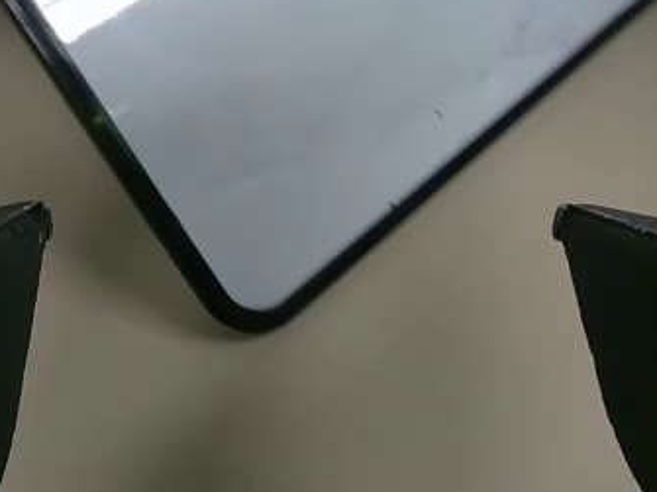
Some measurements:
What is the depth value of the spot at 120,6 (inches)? The spot at 120,6 sits about 5.6 in away.
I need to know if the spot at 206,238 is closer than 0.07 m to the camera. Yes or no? no
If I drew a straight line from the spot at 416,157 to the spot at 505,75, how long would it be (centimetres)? Roughly 3.5 cm.
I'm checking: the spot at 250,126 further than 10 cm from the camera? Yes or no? yes
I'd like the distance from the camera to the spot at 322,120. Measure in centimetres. Close to 16.6 cm.
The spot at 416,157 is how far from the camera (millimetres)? Close to 179 mm.
